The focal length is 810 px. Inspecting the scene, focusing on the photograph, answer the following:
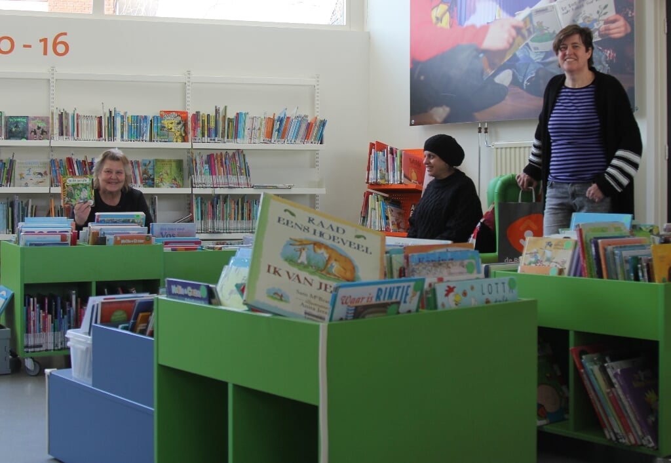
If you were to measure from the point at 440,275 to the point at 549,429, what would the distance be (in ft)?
3.05

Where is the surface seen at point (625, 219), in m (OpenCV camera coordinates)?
(1.05, -0.04, 2.91)

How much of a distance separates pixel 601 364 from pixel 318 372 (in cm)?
132

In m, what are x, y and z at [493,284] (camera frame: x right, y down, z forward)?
(0.40, 0.13, 2.05)

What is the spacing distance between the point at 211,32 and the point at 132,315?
459cm

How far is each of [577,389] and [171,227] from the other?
2383 millimetres

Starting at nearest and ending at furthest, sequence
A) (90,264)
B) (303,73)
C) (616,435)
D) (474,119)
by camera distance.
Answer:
(616,435) → (90,264) → (474,119) → (303,73)

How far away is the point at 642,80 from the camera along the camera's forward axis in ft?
15.5

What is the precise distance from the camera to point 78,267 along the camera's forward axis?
395 centimetres

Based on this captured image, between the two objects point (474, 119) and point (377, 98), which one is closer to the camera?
point (474, 119)

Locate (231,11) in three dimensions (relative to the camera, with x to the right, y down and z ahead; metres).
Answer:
(-0.89, -1.88, 6.92)

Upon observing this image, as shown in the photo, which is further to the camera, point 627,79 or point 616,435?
point 627,79

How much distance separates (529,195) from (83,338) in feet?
8.63

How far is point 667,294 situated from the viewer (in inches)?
95.3

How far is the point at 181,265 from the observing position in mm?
4086

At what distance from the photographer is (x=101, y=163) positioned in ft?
15.6

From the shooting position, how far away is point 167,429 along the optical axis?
2123 mm

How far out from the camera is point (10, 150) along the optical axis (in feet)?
20.7

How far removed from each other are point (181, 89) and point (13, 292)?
3.03m

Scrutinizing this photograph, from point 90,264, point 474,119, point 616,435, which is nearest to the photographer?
point 616,435

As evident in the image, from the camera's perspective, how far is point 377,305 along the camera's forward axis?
1741mm

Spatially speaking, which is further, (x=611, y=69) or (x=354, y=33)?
(x=354, y=33)

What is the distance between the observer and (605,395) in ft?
8.42
